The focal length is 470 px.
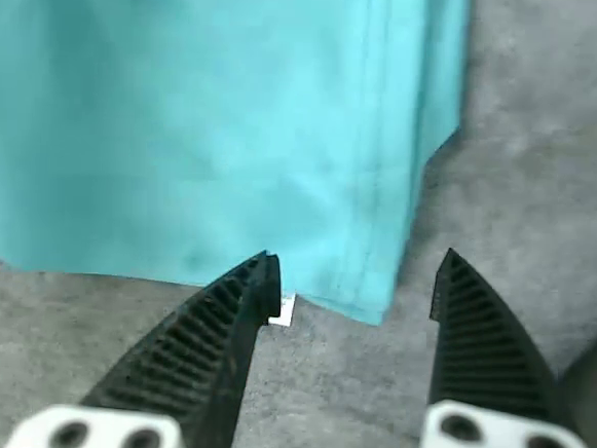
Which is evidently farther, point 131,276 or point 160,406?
point 131,276

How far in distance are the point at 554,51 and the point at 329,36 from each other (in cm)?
7.5

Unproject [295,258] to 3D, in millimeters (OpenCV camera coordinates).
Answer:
(-1, 13, 181)

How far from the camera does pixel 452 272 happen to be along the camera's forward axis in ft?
0.374

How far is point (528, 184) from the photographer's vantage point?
0.168 m

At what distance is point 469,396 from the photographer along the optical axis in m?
0.083

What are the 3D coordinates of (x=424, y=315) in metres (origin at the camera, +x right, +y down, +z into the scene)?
(0.049, 0.036, 0.183)

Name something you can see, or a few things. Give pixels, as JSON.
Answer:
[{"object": "little white tag", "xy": [283, 309]}]

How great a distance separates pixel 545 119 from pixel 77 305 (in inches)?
7.58

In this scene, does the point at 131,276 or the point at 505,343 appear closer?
the point at 505,343

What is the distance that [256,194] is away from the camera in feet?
0.573

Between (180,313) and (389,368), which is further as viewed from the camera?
(389,368)

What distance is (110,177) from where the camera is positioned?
0.179 meters

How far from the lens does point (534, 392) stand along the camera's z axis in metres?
0.082

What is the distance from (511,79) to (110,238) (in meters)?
0.159

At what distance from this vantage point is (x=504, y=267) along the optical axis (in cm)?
17.6

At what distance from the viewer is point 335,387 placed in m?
0.194

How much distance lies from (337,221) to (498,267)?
0.063 m
